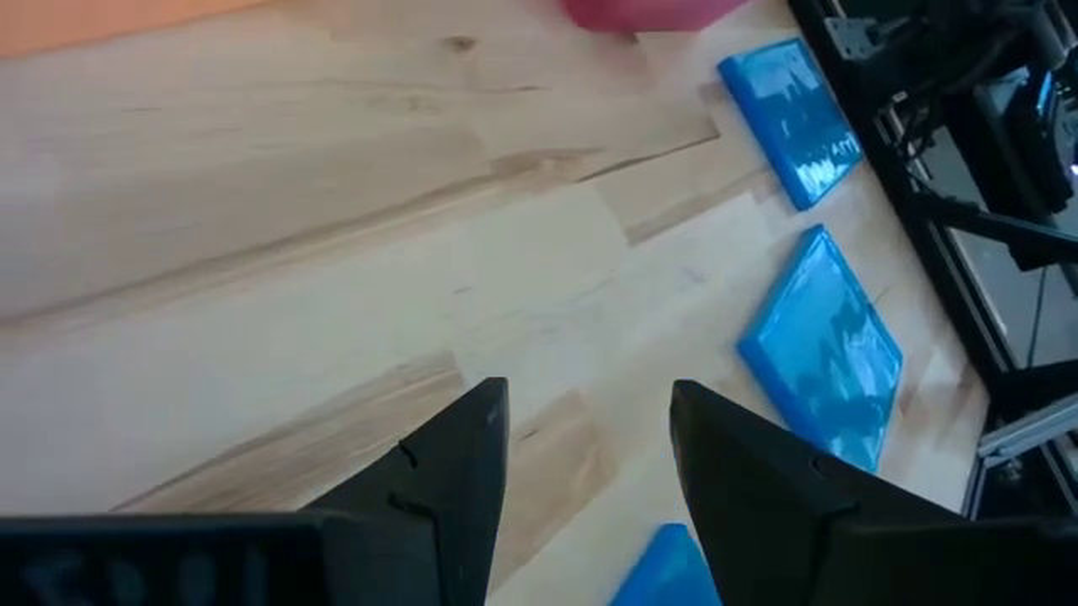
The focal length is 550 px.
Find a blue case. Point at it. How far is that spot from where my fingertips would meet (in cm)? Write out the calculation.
Where the fingertips would meet: at (594, 404), depth: about 11.0 cm
Blue case: at (777, 85), depth: about 49.6 cm
Forward = object depth - fingertip depth = 49.6 - 11.0 = 38.6 cm
Right of the fingertips: about 20.4 cm
Down from the fingertips: about -22.4 cm
Total distance = sqrt(forward^2 + right^2 + down^2) = sqrt(38.6^2 + 20.4^2 + (-22.4)^2) = 49.1 cm
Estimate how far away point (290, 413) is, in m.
0.191
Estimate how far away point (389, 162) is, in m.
0.244
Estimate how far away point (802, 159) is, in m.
0.484
